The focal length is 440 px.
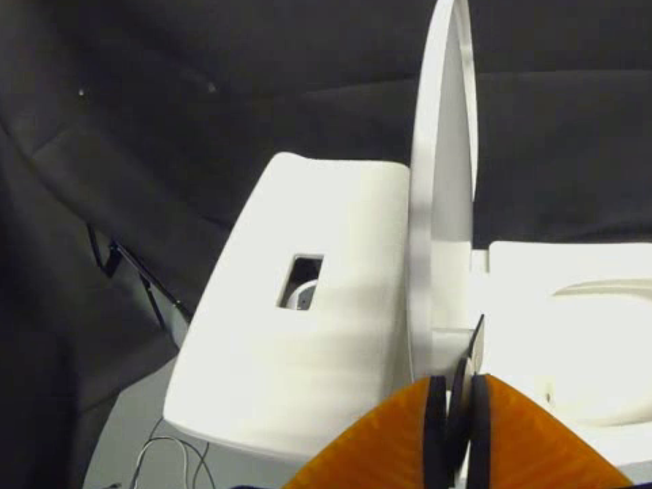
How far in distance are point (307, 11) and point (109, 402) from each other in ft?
4.138

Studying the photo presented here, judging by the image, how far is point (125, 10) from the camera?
552 millimetres

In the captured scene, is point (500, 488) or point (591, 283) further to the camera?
point (591, 283)

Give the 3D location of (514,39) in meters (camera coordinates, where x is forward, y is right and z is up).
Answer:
(0.526, 0.251, 0.335)

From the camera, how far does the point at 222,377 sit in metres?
0.370

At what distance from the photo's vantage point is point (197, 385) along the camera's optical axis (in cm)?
36.7

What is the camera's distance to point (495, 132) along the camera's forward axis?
2.202 feet

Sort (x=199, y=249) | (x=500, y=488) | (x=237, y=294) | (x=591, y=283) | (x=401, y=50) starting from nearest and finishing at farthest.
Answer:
(x=500, y=488) → (x=237, y=294) → (x=591, y=283) → (x=401, y=50) → (x=199, y=249)

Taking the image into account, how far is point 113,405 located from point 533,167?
4.373 feet

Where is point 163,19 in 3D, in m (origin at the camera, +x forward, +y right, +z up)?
(0.566, -0.276, 0.369)

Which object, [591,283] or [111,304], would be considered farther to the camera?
[111,304]

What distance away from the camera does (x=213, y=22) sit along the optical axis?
1.853ft

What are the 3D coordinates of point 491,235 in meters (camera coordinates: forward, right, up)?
(0.895, 0.348, 0.021)

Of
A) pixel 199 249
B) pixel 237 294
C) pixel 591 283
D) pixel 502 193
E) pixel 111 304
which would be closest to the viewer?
pixel 237 294

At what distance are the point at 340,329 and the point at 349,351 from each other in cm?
2.5

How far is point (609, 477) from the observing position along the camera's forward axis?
0.072 m

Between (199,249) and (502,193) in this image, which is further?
(199,249)

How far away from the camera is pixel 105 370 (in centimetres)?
113.6

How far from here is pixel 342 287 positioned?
420 millimetres

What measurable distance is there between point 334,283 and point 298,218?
0.109m

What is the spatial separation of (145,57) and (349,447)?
720mm

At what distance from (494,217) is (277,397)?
65.8cm

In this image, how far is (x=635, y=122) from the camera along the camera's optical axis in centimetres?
59.9
